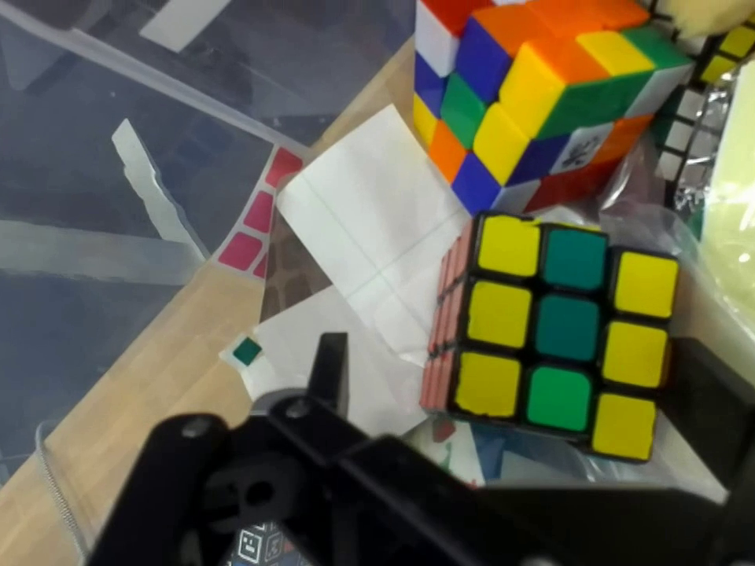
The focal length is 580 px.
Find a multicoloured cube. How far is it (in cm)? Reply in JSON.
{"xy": [549, 343], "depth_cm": 14.3}
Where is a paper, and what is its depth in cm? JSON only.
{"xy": [385, 378], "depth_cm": 19.7}
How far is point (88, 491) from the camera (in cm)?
48.2
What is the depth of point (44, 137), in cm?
19.0
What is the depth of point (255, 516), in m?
0.113
